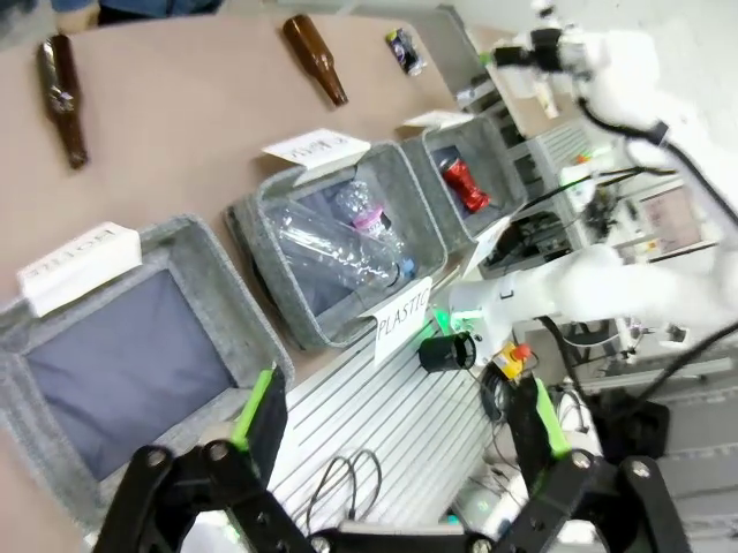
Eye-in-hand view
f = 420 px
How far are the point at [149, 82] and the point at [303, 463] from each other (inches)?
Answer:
20.9 in
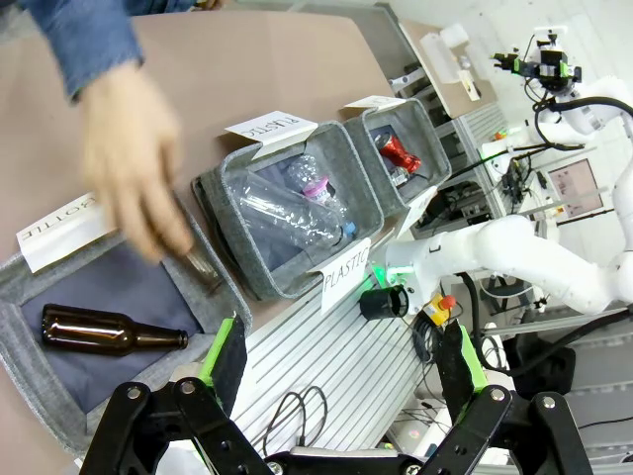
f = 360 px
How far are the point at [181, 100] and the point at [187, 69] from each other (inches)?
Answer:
2.7 in
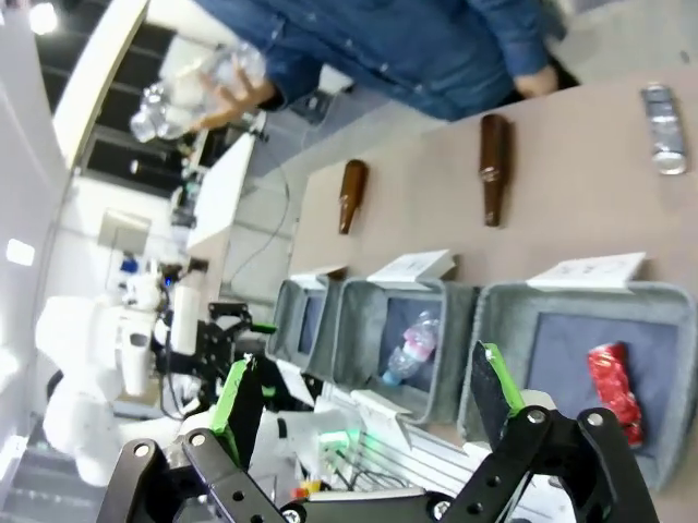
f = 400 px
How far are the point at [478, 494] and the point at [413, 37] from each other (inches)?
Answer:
25.1 in
